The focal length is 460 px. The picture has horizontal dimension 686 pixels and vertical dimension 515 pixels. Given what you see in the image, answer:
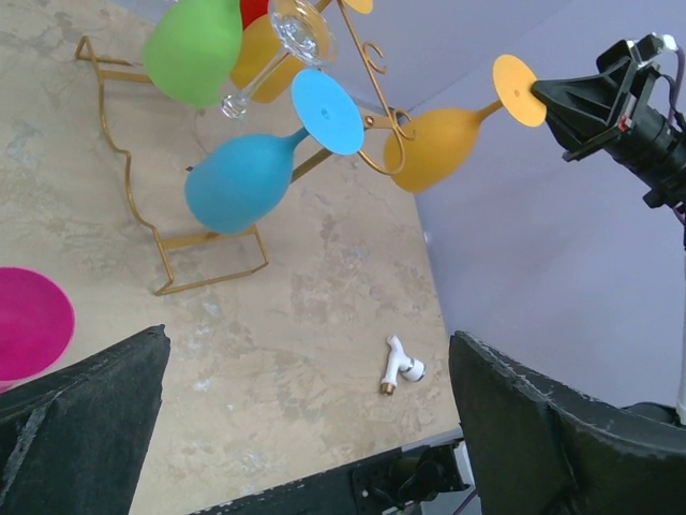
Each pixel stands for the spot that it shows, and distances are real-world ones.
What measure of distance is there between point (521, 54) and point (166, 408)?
3.083ft

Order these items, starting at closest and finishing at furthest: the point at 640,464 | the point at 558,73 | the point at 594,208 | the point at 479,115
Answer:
1. the point at 640,464
2. the point at 479,115
3. the point at 594,208
4. the point at 558,73

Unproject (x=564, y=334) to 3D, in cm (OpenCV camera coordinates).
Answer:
(40.6, 14.1, 84.7)

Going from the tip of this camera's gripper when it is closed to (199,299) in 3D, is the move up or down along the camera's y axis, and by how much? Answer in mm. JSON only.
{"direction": "down", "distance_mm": 31}

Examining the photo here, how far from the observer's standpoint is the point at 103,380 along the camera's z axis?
10.1cm

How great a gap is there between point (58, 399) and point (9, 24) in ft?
2.193

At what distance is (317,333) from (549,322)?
451 mm

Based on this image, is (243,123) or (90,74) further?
(243,123)

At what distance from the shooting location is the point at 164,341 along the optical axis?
0.463ft

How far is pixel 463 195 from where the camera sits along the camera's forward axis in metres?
1.033

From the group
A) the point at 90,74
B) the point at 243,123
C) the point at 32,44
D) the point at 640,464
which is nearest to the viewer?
the point at 640,464

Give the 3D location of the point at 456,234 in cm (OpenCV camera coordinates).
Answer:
(25.2, -5.2, 103.5)

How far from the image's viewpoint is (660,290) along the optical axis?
29.36 inches

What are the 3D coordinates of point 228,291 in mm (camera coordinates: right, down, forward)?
(-161, 47, 645)

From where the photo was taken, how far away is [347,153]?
360 mm

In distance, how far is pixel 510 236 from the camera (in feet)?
3.090

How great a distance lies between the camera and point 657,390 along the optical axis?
0.737m

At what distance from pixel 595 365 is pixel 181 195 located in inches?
29.13

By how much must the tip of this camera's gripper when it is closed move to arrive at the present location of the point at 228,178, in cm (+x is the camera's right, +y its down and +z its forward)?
(-9.0, -9.5, 25.7)

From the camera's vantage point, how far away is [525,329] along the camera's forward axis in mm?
901

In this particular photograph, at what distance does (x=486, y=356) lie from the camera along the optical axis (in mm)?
116

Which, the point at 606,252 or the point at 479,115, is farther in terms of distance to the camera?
the point at 606,252

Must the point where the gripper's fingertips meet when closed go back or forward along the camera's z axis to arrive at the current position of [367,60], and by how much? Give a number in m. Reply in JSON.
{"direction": "forward", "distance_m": 0.308}

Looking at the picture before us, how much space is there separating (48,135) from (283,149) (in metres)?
0.338

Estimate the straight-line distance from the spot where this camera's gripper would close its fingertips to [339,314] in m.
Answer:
0.635

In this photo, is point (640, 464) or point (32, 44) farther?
point (32, 44)

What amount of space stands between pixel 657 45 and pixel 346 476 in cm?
66.8
